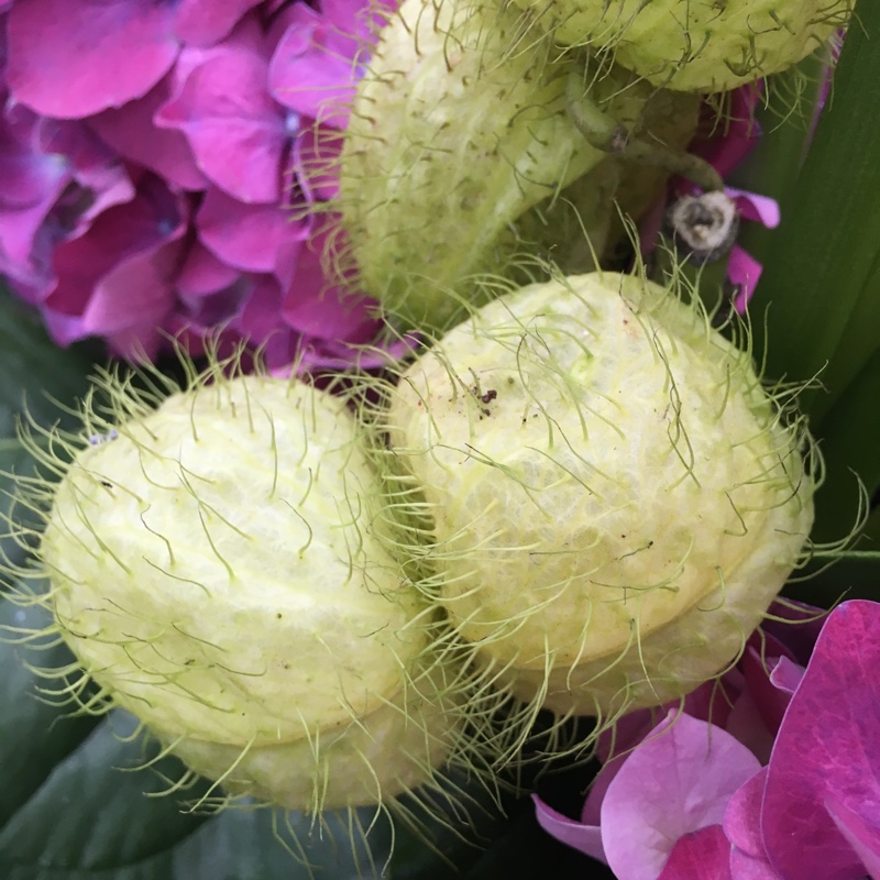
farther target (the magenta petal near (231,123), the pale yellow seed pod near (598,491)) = magenta petal
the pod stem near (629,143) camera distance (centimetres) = 17
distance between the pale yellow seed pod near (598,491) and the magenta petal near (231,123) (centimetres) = 11
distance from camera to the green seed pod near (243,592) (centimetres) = 16
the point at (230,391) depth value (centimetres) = 18
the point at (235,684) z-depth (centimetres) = 16
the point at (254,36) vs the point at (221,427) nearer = point at (221,427)
